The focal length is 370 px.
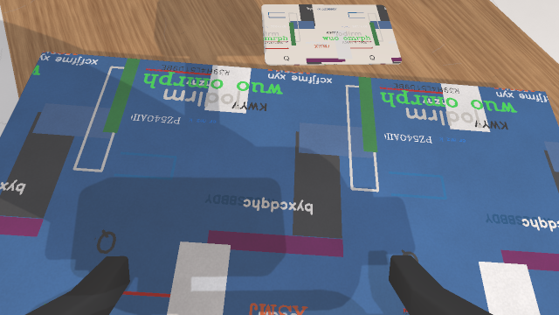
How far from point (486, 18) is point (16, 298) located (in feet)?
1.001

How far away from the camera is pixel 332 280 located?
13.8 centimetres

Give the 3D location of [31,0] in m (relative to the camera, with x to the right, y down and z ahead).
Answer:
(-0.160, -0.101, 0.239)

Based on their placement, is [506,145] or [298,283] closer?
[298,283]

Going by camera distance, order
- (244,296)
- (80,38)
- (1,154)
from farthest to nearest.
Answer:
(80,38), (1,154), (244,296)

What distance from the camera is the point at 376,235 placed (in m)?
0.147

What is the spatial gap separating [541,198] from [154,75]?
0.185 meters

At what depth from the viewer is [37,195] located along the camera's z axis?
147mm

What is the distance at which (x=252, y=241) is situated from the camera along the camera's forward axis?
0.470ft

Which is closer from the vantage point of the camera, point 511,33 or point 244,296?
point 244,296

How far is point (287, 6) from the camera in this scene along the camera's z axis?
25.0 centimetres

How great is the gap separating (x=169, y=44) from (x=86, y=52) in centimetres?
4.9

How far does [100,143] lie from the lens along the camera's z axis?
0.525ft

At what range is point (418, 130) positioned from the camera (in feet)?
0.570

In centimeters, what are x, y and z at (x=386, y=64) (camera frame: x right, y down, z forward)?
(6.7, -5.8, 23.1)

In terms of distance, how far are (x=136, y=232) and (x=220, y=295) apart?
0.041 meters

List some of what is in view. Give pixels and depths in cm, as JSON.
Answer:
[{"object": "card", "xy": [327, 35], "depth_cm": 23.9}, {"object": "box", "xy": [274, 189], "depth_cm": 15.5}]

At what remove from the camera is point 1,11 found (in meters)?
0.234
